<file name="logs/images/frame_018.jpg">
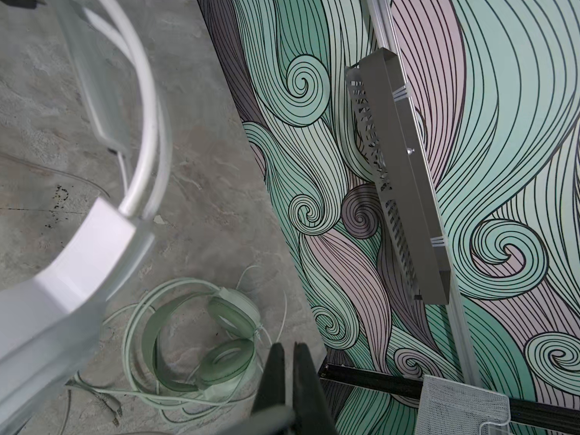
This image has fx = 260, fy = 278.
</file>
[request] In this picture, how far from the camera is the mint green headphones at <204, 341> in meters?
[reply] Roughly 0.501 metres.
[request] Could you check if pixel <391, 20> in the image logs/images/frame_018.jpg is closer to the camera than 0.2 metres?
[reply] No
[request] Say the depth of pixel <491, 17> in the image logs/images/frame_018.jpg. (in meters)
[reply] 0.404 metres or so.
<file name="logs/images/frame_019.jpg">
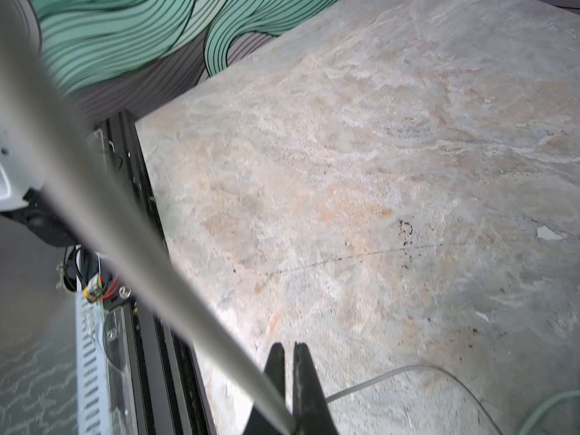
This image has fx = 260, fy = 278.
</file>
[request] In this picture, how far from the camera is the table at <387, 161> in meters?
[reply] Its depth is about 0.359 metres.
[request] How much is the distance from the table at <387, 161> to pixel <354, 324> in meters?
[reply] Roughly 0.206 metres in a straight line.
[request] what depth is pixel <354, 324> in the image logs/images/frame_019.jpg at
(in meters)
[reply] Pixel <354, 324> in the image logs/images/frame_019.jpg sits about 0.284 metres away.
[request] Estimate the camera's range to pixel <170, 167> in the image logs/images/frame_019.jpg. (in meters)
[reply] Depth: 0.452 metres.
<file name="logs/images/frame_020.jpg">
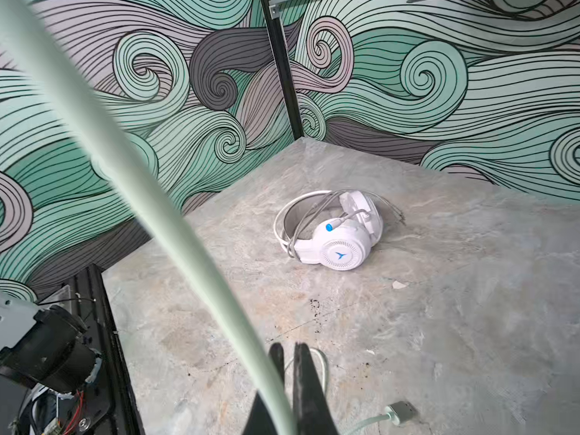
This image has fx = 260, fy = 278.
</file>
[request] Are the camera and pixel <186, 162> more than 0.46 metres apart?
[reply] Yes
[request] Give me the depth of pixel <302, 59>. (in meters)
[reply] Its depth is about 0.768 metres.
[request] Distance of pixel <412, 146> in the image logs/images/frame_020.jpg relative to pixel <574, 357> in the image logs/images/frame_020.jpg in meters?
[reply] It comes to 0.470 metres.
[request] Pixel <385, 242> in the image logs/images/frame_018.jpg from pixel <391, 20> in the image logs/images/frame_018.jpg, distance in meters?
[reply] ~0.427 metres
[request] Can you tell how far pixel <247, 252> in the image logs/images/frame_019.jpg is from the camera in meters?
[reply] I'd say 0.348 metres.
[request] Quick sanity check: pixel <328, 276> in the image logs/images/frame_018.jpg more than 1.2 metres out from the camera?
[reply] No
